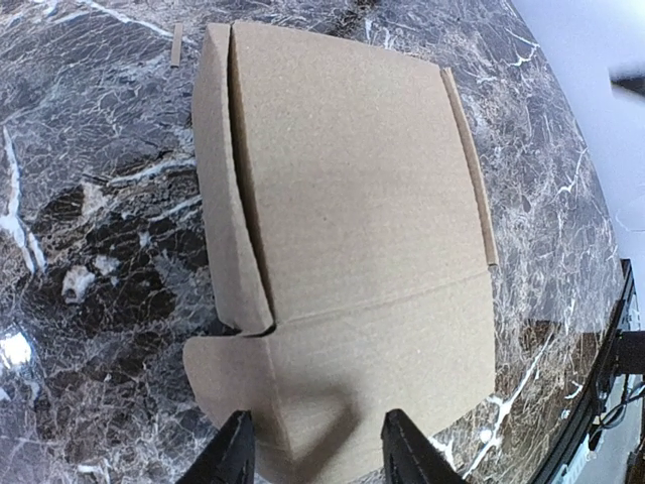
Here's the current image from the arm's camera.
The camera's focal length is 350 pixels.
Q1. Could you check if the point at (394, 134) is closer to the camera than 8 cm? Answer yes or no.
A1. no

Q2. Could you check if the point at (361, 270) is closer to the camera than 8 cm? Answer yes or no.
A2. no

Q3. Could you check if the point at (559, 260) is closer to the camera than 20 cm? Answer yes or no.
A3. no

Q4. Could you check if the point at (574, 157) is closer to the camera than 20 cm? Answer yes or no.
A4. no

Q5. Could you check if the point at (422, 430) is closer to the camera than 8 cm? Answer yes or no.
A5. no

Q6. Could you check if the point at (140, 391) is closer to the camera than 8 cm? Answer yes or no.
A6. no

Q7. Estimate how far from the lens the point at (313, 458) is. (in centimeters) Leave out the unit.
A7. 9.2

